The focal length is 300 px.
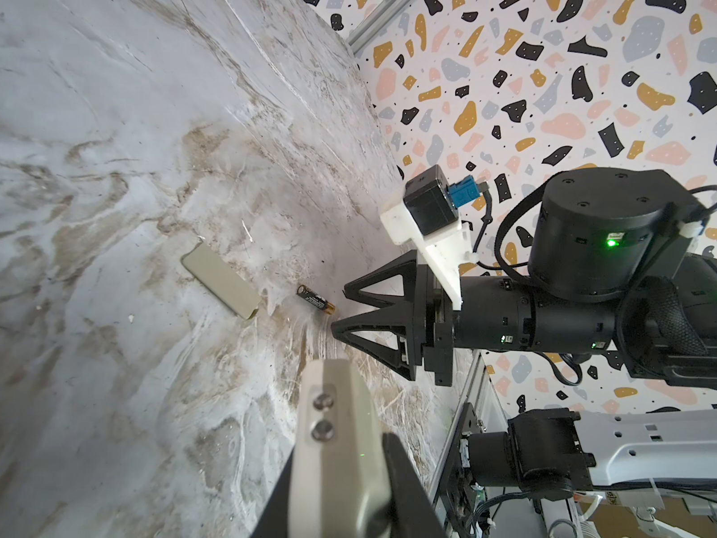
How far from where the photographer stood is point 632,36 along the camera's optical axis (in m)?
0.56

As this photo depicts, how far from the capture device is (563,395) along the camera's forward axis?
0.66 metres

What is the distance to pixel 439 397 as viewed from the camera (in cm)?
44.5

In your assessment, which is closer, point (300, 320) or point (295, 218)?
point (300, 320)

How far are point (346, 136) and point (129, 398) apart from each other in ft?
1.46

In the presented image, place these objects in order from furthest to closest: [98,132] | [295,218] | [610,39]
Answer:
[610,39] → [295,218] → [98,132]

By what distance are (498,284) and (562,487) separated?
0.28m

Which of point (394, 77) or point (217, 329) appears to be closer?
point (217, 329)

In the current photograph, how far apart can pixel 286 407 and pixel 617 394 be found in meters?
0.71

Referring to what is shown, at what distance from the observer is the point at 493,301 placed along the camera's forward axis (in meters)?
0.23

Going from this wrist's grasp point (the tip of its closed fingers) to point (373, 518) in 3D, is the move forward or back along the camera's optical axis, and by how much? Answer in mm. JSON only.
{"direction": "back", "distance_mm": 35}

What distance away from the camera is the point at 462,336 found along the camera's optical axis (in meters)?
0.24

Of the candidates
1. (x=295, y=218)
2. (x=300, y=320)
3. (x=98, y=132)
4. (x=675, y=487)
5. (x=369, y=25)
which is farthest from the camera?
(x=369, y=25)

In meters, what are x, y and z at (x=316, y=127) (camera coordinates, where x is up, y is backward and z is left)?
(0.180, -0.418, 0.059)

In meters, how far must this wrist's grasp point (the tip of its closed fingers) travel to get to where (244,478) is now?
0.12

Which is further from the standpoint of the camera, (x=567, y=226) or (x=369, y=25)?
(x=369, y=25)

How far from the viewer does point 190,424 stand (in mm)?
162

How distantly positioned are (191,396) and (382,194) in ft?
1.45

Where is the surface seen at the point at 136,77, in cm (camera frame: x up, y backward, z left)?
(12.6, -21.2, 15.8)

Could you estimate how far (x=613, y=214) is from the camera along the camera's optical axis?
0.554 ft

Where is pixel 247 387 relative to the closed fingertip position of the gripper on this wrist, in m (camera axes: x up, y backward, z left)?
(-0.020, -0.107, 0.071)

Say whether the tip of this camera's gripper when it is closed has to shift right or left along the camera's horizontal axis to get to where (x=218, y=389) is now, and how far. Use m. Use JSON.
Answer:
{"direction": "left", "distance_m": 0.082}

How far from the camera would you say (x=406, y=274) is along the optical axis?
11.17 inches

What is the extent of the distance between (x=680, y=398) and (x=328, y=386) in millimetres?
813

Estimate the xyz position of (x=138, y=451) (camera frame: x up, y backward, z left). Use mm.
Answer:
(-84, -139, 108)

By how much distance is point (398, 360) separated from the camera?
0.26 meters

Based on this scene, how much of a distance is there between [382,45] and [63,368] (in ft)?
2.66
